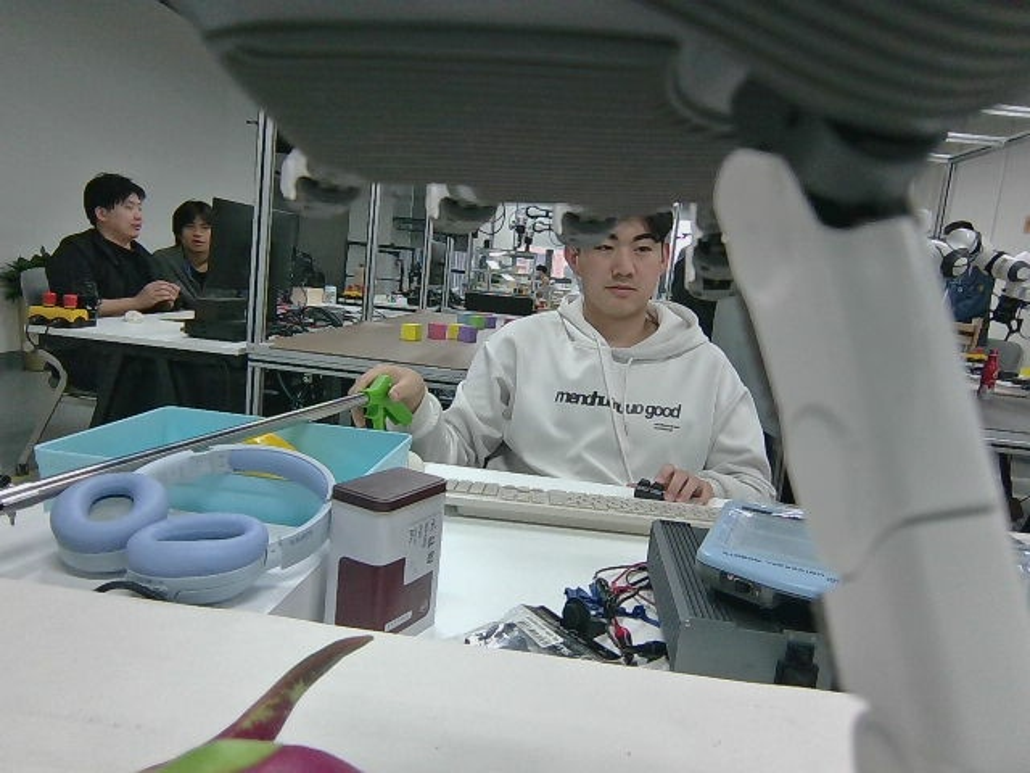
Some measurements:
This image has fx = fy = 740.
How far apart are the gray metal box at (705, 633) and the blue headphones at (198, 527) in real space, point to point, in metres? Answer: 0.387 meters.
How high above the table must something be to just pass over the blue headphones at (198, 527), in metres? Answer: 0.030 meters.
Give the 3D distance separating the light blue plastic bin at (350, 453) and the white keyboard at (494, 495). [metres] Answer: 0.200 meters.
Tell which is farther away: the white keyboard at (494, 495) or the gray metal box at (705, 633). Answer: The white keyboard.
